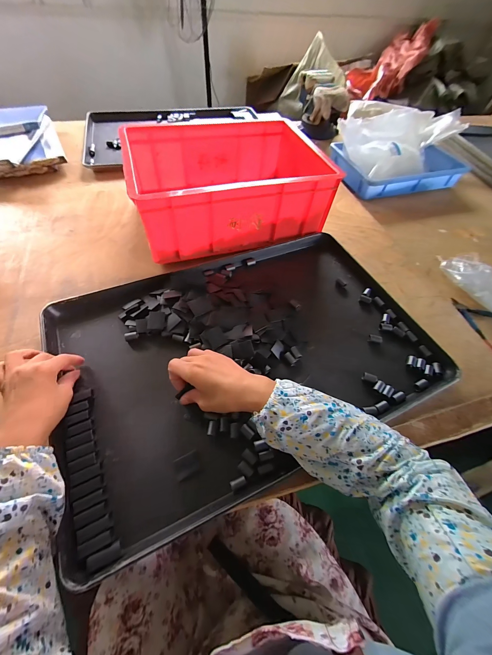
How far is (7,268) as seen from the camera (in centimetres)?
53.0

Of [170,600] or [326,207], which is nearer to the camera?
[170,600]

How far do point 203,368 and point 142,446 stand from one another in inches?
5.75

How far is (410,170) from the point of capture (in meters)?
0.818

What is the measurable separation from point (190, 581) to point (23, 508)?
14.42 inches

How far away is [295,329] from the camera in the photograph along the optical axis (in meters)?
0.482

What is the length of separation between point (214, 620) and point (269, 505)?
186 mm

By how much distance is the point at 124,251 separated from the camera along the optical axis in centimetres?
57.6

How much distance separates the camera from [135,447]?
362 mm

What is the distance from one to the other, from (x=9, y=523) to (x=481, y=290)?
0.862m

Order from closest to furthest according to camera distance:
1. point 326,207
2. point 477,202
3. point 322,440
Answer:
point 322,440
point 326,207
point 477,202

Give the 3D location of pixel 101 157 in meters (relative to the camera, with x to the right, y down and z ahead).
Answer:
(-0.439, -0.518, 0.809)

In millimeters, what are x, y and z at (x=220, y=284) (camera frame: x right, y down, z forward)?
(-49, -83, 513)

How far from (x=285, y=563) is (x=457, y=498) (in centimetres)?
30.0

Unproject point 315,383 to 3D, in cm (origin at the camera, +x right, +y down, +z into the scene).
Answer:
(11.6, 9.4, 44.5)

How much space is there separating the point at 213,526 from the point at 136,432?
31.2 cm

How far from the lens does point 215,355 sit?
0.363 m

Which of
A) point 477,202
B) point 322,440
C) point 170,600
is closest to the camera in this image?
point 322,440

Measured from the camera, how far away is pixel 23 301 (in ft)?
1.595

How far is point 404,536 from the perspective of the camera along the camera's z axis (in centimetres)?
26.9

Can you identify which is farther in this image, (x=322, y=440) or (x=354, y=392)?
(x=354, y=392)

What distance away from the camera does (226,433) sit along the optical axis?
367 mm

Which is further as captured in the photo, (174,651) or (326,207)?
(326,207)
